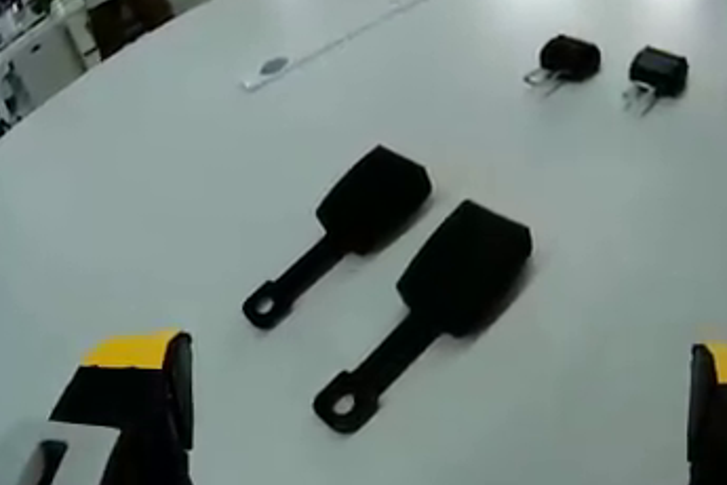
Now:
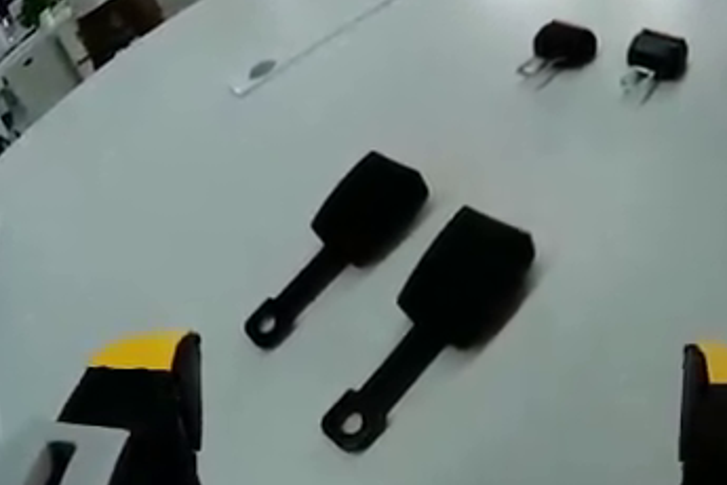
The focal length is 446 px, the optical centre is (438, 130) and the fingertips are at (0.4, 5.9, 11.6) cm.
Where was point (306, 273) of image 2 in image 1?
[307, 258]
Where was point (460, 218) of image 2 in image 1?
[461, 211]
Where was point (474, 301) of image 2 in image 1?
[471, 291]
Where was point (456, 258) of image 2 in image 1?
[455, 249]
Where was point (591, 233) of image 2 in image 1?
[587, 232]
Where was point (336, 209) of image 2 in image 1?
[340, 199]
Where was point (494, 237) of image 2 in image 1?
[493, 230]
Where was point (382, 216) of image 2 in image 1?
[385, 207]
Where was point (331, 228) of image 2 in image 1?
[335, 217]
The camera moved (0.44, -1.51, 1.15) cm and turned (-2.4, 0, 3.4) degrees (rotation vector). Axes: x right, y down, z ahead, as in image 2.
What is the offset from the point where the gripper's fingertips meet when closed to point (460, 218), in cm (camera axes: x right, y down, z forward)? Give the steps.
Same point in image 1: (461, 211)
Lens distortion: small
Corrected for the turn = (461, 211) rotated by (2.4, 0, -3.4) degrees = (465, 190)
Parallax in y = 190 − 218 = -28 px
Pixels from centre = 190 − 130 = 60 px
Depth = (focal length × move down − pixels from centre × move ahead) ÷ parallax = (446 × (-1.51) − 60 × 1.15) ÷ (-28) = (-673.46 − 69) ÷ (-28) = -742.46 ÷ (-28) = 26.5 cm
Right of the camera = (x − centre x) × depth ÷ focal length = (460 − 438) × 26.5 ÷ 446 = 1.3 cm
Down from the camera = (y − centre y) × depth ÷ focal length = (218 − 130) × 26.5 ÷ 446 = 5.2 cm
From the fingertips = (right, down, depth) − fingertips = (1.3, 5.2, 26.5) − (0.4, 5.9, 11.6) = (0.9, -0.7, 14.9) cm
Between the fingers? no
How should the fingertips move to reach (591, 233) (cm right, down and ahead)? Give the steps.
Same point in image 1: (587, 232)
Lens distortion: small
Corrected for the turn = (587, 232) rotated by (2.4, 0, -3.4) degrees = (591, 204)
Parallax in y = 204 − 233 = -29 px
Pixels from centre = 204 − 130 = 74 px
Depth = (focal length × move down − pixels from centre × move ahead) ÷ parallax = (446 × (-1.51) − 74 × 1.15) ÷ (-29) = (-673.46 − 85.1) ÷ (-29) = -758.56 ÷ (-29) = 26.2 cm
Right of the camera ≈ 9.5 cm
Down from the camera ≈ 6.4 cm
From the fingertips = (right, down, depth) − fingertips = (9.5, 6.4, 26.2) − (0.4, 5.9, 11.6) = (9.1, 0.5, 14.6) cm
Between the fingers? no
